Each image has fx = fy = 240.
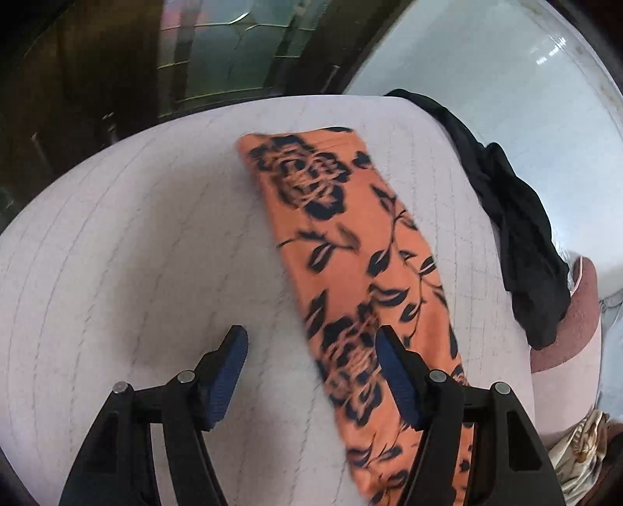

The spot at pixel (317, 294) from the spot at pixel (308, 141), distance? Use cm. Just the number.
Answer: 10.7
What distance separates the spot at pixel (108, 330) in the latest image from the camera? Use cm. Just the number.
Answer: 8.2
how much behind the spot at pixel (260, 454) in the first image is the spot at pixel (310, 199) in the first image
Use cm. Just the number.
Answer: 4.7
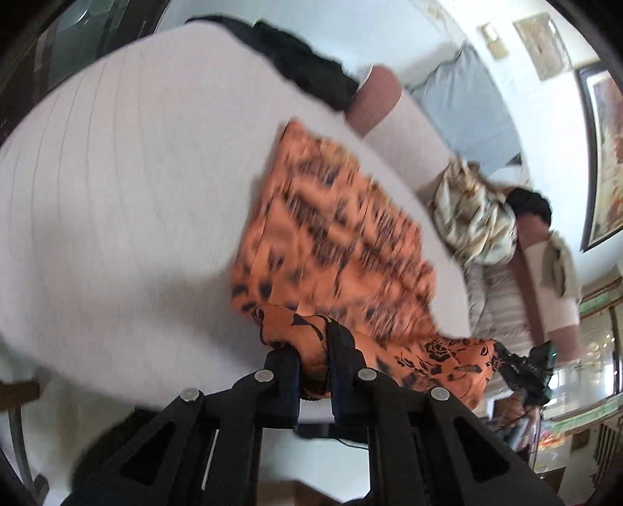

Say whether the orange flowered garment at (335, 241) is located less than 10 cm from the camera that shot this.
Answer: Nope.
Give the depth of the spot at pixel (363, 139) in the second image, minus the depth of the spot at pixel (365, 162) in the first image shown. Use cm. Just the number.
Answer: 43.8
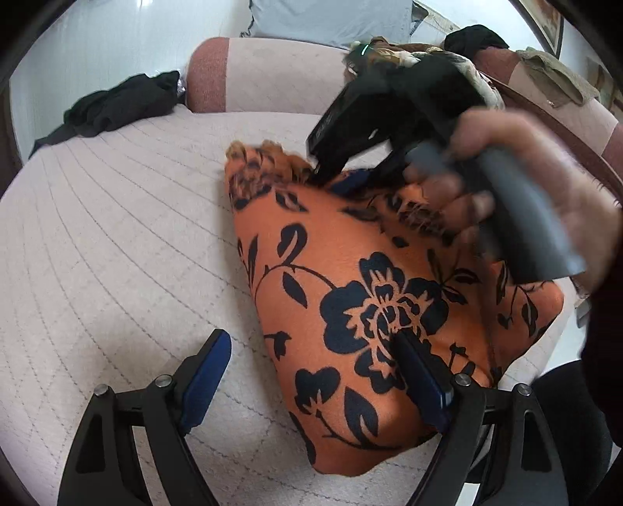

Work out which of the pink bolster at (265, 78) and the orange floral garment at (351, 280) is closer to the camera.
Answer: orange floral garment
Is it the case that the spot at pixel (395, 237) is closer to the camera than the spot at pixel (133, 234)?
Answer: Yep.
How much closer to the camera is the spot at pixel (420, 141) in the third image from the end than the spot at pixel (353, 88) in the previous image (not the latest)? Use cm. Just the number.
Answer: 25.5
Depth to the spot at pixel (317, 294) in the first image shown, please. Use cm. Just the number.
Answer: 12.4
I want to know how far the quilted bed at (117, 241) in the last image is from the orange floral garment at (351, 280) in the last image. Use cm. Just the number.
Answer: 18.9
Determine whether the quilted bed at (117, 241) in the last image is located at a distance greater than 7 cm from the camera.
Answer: Yep.
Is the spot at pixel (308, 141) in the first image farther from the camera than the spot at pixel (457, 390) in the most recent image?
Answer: Yep.
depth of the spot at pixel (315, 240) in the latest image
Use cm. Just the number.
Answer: 11.2
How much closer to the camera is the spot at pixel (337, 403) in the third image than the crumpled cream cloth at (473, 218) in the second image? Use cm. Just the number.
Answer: 57.7
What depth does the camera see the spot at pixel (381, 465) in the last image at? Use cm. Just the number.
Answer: 9.6
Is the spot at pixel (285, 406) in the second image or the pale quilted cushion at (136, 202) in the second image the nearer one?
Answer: spot at pixel (285, 406) in the second image
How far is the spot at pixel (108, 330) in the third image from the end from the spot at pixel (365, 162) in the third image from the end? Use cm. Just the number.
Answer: 19.7
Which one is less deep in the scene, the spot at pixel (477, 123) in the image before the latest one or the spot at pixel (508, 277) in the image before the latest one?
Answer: spot at pixel (477, 123) in the image before the latest one
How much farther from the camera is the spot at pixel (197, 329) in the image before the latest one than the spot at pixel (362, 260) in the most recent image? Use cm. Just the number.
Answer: 6.9
